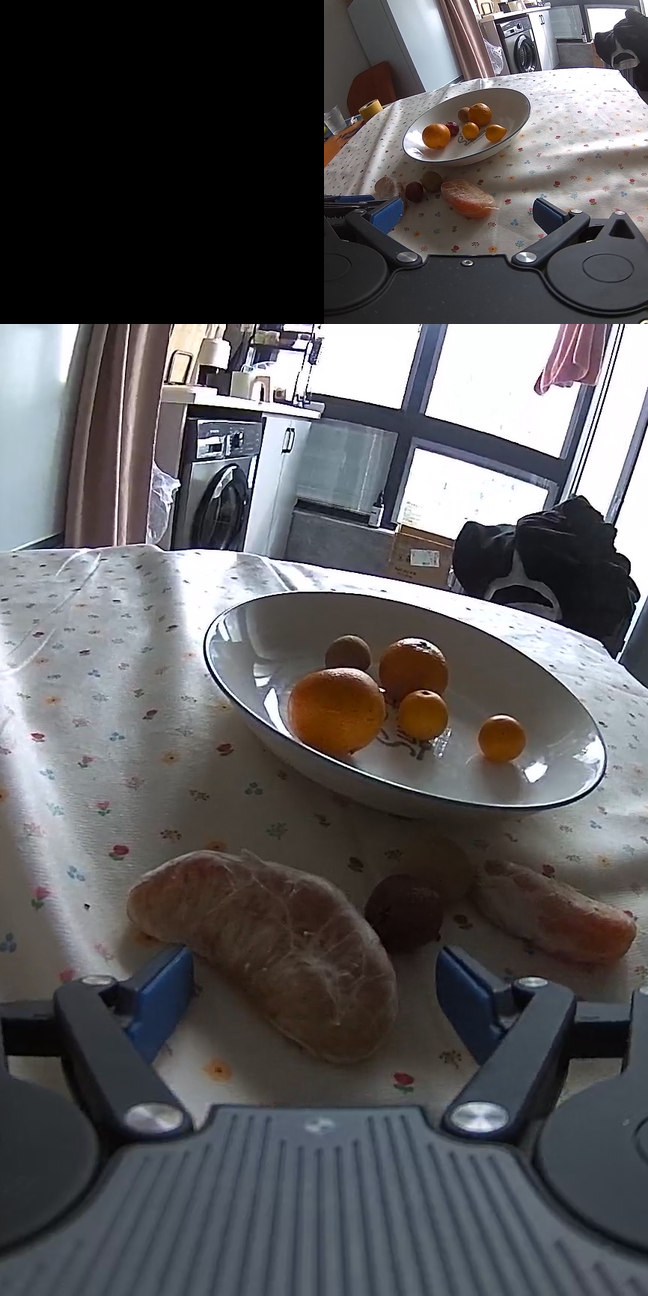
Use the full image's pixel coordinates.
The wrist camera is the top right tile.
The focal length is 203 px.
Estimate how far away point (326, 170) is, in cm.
43.2
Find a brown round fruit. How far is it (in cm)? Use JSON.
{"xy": [432, 181], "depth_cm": 25.0}
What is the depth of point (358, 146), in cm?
48.1
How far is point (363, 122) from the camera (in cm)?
65.9
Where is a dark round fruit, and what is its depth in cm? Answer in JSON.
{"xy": [414, 192], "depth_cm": 24.3}
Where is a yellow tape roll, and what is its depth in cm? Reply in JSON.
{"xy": [370, 108], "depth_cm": 61.5}
